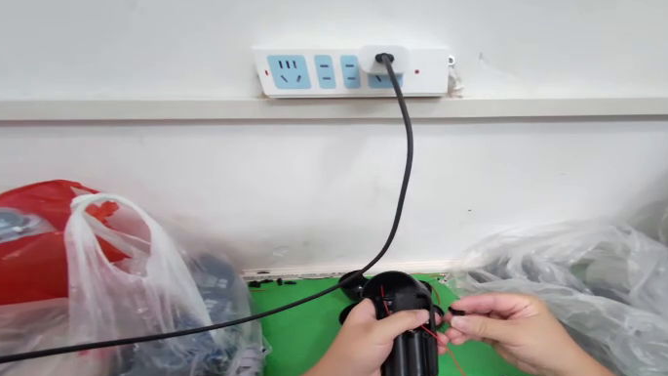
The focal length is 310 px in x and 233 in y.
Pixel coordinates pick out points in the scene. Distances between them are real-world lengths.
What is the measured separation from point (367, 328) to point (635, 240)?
15.50 inches

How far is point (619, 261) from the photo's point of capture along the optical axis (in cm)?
34.8

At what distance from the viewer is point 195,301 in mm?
310

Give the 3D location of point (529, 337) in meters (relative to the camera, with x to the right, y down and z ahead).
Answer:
(0.158, 0.160, 0.195)

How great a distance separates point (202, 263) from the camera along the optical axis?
44.6 centimetres

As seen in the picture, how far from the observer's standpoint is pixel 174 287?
311mm

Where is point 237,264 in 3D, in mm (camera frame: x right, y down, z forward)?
(-162, 179, 573)

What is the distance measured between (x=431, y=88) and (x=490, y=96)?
0.253 feet

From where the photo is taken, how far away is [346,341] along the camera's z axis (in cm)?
24.4

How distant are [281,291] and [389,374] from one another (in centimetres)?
30.7

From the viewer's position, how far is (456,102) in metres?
0.37

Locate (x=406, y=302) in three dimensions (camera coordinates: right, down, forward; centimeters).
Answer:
(7.0, 15.0, 28.0)

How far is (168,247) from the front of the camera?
314 millimetres

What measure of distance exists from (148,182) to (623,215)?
0.69 meters

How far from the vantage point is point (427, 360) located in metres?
0.23

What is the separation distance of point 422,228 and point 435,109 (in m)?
0.22

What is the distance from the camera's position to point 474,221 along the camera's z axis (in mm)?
451

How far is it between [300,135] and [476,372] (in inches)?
16.76
